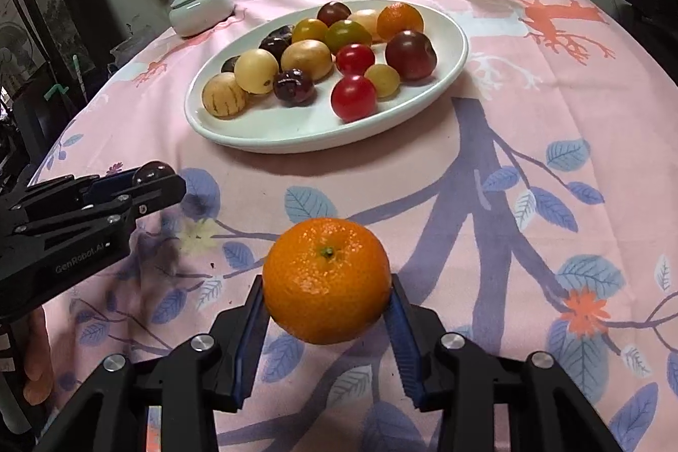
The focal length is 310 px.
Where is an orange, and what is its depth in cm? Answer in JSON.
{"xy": [325, 274], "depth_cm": 9.3}
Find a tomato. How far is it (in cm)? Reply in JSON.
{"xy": [353, 98], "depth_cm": 20.0}
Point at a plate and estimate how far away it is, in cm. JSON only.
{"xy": [272, 128], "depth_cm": 23.7}
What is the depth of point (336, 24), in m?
0.257
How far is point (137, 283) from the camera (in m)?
0.180
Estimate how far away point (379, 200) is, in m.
0.181
